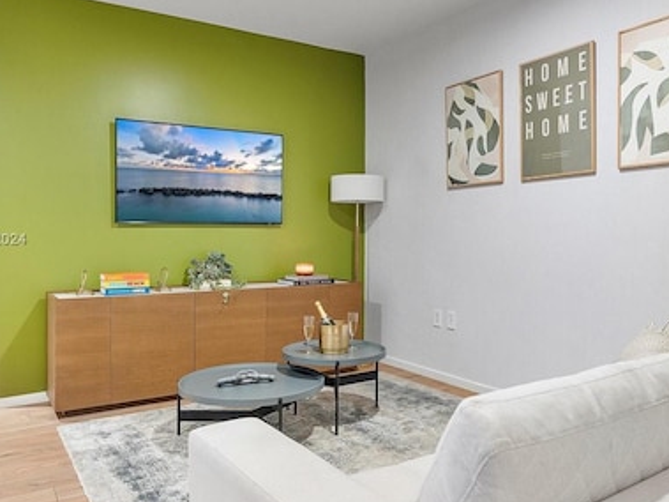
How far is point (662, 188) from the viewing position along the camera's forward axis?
2.88 m

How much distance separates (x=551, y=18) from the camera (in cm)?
344

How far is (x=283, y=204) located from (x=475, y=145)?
169cm

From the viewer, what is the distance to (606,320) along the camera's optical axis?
124 inches

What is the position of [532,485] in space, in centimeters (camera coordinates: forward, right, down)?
(83, 29, 34)

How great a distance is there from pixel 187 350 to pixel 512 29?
120 inches

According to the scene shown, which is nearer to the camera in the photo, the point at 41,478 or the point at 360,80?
the point at 41,478

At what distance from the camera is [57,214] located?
401 centimetres

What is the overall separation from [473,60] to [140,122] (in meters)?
2.42

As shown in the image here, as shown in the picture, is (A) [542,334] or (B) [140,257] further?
(B) [140,257]

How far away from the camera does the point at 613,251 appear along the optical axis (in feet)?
10.2

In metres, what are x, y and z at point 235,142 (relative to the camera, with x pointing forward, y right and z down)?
(4.60, -0.77, -0.86)

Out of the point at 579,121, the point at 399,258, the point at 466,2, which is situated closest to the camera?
the point at 579,121

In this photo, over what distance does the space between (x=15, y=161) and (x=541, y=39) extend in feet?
11.3

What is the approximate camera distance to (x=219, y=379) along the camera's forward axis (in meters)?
3.09

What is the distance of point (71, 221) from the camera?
160 inches

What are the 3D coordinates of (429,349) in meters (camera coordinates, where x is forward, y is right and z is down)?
(4.49, 0.75, 0.76)

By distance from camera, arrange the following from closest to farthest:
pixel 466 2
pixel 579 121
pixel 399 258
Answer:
1. pixel 579 121
2. pixel 466 2
3. pixel 399 258

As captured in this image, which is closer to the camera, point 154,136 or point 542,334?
point 542,334

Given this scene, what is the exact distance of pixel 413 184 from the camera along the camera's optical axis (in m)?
4.65

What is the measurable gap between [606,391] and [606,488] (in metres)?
0.15

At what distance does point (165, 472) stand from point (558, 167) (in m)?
2.70

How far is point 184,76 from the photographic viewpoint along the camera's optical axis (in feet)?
14.4
